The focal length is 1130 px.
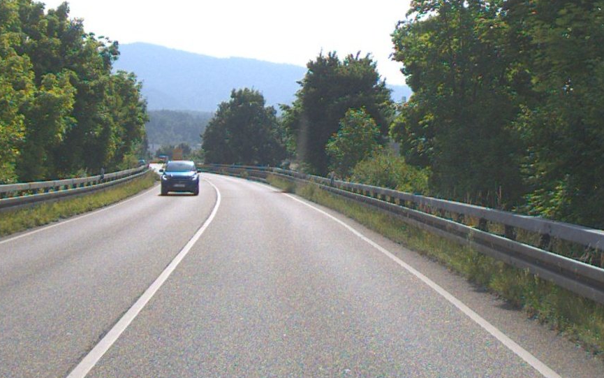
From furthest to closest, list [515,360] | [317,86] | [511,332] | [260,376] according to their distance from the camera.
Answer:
1. [317,86]
2. [511,332]
3. [515,360]
4. [260,376]

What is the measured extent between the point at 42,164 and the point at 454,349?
32.7 m

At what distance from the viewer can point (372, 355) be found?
32.2ft

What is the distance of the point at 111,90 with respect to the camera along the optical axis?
2432 inches

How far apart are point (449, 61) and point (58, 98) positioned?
17.2 metres

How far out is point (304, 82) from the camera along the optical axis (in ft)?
222

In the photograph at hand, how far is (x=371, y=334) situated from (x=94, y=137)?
39.5m

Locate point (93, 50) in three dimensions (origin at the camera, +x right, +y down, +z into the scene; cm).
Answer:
(-942, -598, 5105)

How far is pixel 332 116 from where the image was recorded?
2568 inches

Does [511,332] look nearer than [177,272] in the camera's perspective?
Yes

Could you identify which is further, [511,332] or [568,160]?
[568,160]

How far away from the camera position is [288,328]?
11.5 m

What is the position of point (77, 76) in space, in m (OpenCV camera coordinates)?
(-9.83, -4.69, 49.44)

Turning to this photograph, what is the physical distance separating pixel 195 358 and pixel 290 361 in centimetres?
80

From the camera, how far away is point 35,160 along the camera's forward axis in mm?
39803

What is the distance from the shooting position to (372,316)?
12312 mm

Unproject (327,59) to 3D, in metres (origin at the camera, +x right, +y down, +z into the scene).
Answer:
(1.52, -7.43, 67.91)

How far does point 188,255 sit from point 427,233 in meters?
4.30

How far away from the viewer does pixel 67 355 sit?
385 inches

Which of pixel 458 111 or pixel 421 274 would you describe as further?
pixel 458 111

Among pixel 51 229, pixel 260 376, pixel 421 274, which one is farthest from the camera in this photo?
pixel 51 229

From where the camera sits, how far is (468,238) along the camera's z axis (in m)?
16.6

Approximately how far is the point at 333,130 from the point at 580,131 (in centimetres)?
5125
